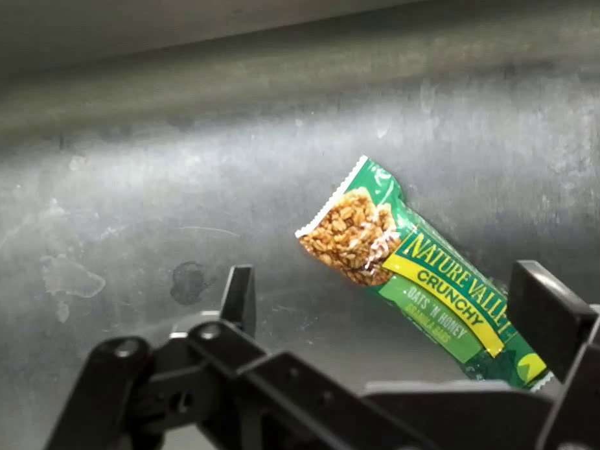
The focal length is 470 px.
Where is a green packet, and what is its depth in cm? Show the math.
Location: (367, 235)
Edges: (331, 197), (544, 382)
Apparent size = √((544 - 331)² + (382 - 197)²) = 282 px
Real size ≈ 12.8 cm
Distance from the camera = focal length · real size / apparent size = 470 · 12.8 / 282 = 21.3 cm
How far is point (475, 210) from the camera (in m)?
0.229
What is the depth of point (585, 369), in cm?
8.9
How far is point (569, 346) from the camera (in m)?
0.124
